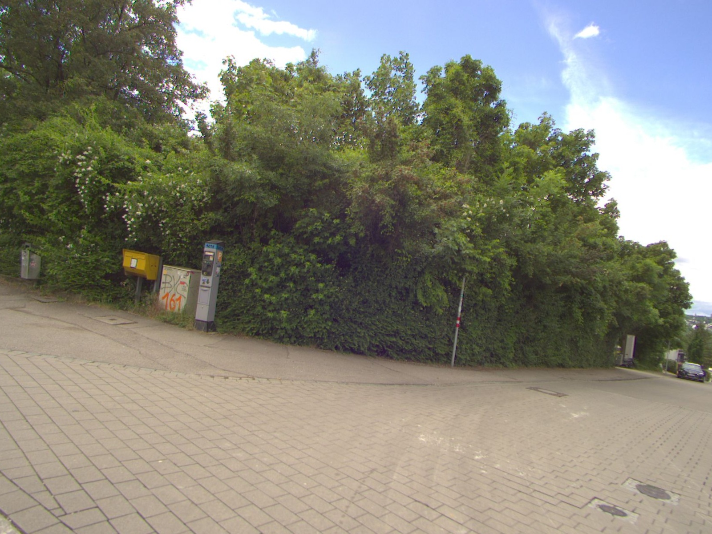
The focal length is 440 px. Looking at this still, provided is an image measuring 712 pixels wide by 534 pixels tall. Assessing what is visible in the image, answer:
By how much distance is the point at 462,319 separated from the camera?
12.0 m

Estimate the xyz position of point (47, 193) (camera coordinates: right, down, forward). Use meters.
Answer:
(-7.52, -1.72, 11.01)

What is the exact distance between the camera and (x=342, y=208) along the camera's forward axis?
9819mm

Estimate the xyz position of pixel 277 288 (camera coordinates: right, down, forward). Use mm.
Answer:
(-1718, 454, 9734)

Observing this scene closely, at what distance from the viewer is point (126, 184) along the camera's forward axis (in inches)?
416

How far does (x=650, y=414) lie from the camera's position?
9.35 metres

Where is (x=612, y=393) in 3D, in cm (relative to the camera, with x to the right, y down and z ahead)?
(758, 360, 1268)

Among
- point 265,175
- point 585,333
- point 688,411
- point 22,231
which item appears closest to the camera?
point 265,175

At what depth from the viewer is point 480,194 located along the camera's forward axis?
1290 cm

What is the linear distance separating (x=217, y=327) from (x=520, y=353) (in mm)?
11182

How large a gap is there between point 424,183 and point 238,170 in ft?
11.6

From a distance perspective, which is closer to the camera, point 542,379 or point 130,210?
point 130,210

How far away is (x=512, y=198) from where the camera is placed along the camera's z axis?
12.0 metres

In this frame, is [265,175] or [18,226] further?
[18,226]

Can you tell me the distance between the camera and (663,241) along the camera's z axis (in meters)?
38.8

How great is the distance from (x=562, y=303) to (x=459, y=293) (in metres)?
7.34

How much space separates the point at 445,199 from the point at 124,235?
25.4 ft

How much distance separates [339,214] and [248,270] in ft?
7.85

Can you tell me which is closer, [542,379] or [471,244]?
[471,244]

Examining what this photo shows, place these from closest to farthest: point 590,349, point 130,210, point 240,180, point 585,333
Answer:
1. point 240,180
2. point 130,210
3. point 585,333
4. point 590,349

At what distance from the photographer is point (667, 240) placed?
3846 cm

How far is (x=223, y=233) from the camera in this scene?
10835 mm

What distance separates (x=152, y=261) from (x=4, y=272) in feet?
18.0
